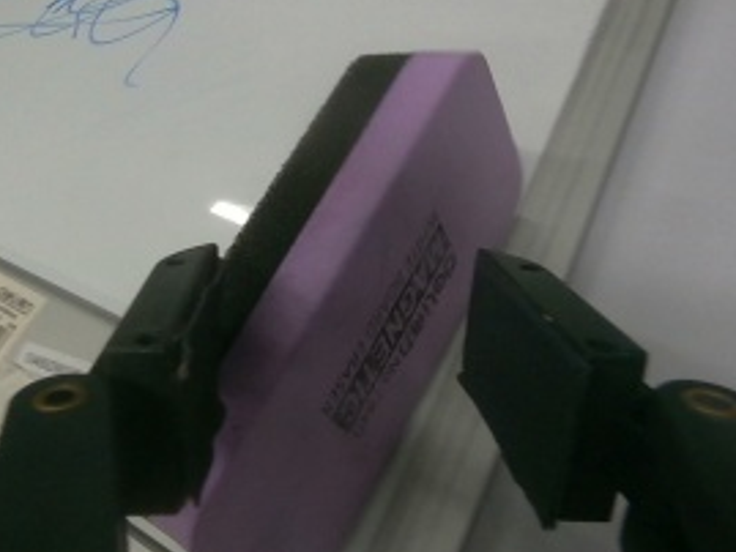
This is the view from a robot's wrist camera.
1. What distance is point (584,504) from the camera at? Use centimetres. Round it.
The camera is 8 centimetres from point (584,504).
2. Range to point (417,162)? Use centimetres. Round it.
The camera is 10 centimetres from point (417,162).
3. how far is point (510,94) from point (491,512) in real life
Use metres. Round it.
Just about 0.12 metres.
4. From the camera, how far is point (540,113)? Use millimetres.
Close to 184 millimetres.
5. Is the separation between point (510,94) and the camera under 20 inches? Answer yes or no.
yes
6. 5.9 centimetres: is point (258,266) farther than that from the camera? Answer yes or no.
yes
